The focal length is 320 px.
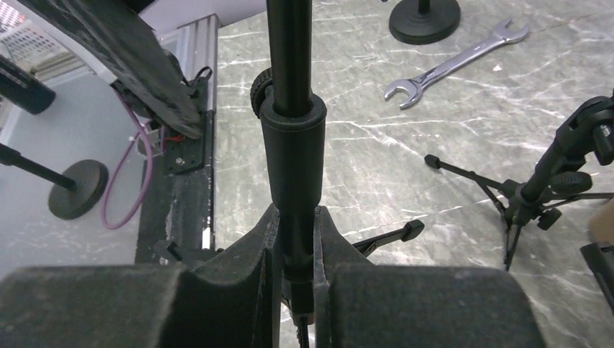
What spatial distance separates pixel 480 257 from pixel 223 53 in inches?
22.18

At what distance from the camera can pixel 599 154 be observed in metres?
0.175

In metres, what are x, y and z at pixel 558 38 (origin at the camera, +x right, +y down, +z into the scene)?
(0.340, -0.186, 0.430)

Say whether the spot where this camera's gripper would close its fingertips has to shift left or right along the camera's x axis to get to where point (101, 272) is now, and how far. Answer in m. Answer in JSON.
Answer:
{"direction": "left", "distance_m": 0.017}

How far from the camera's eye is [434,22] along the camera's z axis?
1.588 ft

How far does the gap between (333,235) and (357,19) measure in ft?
1.804

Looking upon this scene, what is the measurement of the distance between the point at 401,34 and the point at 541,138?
257 millimetres

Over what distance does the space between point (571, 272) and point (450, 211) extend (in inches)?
4.85

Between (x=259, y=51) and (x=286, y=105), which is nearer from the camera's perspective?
(x=286, y=105)

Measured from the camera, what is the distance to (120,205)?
19.69 inches

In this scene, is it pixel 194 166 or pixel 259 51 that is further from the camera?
pixel 259 51

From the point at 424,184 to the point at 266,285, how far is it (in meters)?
0.339

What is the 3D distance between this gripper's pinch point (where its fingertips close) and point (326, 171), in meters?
0.284

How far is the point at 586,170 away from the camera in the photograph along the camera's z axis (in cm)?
34.3

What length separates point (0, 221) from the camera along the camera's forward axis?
22.25 inches

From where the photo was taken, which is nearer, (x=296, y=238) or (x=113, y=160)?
(x=296, y=238)

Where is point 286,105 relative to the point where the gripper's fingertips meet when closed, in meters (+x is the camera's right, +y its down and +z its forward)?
(-0.001, -0.037, -0.065)

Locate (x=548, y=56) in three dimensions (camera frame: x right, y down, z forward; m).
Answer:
(0.319, -0.156, 0.420)

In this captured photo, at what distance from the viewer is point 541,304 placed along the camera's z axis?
0.299m

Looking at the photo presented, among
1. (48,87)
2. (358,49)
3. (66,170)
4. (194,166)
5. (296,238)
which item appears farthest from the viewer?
(48,87)

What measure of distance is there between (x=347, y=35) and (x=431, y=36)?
14.1 cm

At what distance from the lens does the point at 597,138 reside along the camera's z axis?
17.5 centimetres

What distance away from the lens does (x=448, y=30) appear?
479mm

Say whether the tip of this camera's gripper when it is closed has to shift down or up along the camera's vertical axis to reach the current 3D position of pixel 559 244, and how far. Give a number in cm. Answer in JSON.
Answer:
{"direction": "down", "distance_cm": 5.5}

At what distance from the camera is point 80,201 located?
1.673ft

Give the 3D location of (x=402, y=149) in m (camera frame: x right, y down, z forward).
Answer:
(0.118, -0.030, 0.416)

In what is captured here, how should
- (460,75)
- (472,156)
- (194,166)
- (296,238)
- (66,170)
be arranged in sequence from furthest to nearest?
(66,170) > (194,166) > (460,75) > (472,156) > (296,238)
